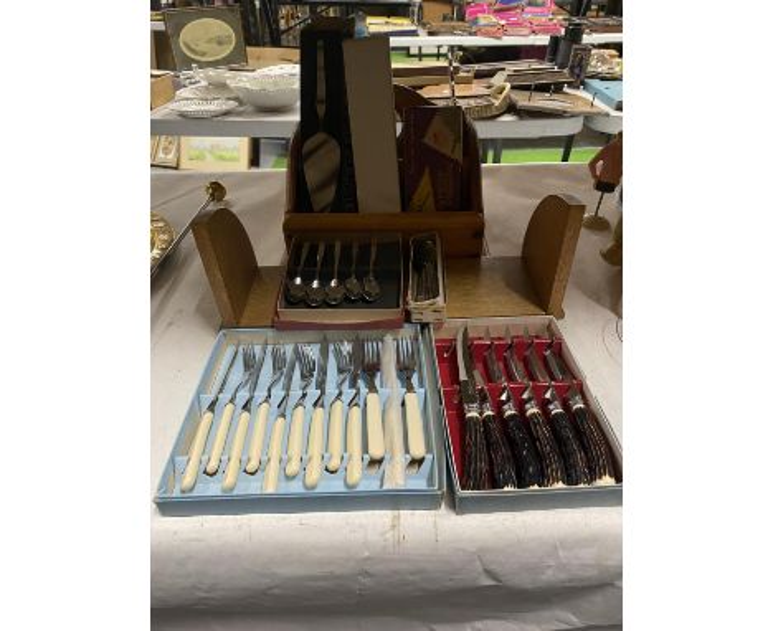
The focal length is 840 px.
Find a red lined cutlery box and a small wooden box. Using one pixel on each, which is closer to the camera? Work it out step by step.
Red lined cutlery box: at (517, 390), depth ≈ 82.6 cm
Small wooden box: at (403, 223), depth ≈ 99.7 cm
Comparison: 82.6 < 99.7
Closer: red lined cutlery box
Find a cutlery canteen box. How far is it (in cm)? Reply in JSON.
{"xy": [294, 486], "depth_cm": 75.3}
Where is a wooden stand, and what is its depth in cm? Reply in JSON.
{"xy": [461, 275], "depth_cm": 102.1}
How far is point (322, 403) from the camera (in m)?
0.824
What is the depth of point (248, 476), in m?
0.761
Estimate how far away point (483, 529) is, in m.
0.732
